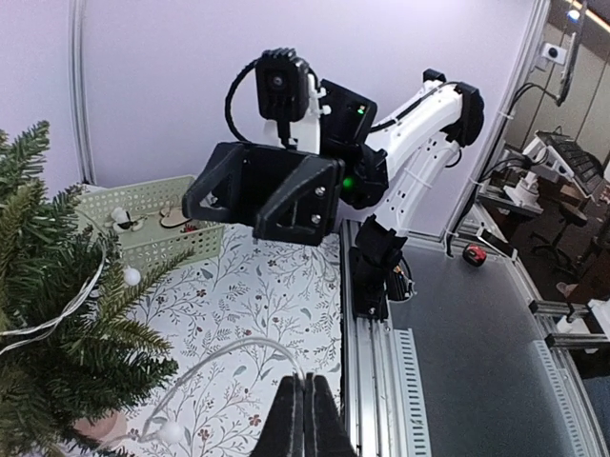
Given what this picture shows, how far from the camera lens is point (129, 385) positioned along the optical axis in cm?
19.2

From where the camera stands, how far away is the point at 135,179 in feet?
2.658

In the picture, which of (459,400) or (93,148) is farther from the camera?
(93,148)

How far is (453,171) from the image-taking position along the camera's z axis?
0.732m

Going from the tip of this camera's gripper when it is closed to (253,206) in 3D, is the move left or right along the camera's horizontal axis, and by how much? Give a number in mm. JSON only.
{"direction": "left", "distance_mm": 41}

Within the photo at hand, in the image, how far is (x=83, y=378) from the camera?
184mm

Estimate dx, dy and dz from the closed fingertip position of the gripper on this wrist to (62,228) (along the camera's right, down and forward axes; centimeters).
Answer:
(-16.2, -4.9, 8.5)

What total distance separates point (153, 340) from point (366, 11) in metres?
0.656

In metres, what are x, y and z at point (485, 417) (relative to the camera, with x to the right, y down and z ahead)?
(0.314, 0.331, 0.427)

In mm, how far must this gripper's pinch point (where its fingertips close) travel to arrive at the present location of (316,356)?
436

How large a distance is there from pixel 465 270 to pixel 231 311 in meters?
0.583

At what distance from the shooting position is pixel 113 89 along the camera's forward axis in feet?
2.182

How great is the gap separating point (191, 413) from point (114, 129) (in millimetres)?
701

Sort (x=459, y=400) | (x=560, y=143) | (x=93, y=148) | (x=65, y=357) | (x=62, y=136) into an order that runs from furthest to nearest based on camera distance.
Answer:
(x=93, y=148), (x=62, y=136), (x=560, y=143), (x=459, y=400), (x=65, y=357)

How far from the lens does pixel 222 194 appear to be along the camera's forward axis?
0.246 m

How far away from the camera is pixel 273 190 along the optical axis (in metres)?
0.258

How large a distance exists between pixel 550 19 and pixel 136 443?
107.5 cm

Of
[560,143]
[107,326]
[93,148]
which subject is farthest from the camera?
[93,148]

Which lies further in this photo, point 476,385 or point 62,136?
point 62,136

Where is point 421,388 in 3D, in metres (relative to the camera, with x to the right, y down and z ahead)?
(0.199, 0.275, 0.469)

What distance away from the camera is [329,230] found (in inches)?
10.24

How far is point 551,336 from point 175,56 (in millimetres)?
1074

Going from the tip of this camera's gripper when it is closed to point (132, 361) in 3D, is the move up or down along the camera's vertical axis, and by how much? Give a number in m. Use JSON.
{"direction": "down", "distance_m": 0.052}

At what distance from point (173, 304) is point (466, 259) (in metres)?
0.714

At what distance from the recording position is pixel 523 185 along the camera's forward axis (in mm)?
1143

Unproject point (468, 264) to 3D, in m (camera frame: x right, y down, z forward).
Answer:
(0.439, 0.106, 0.778)
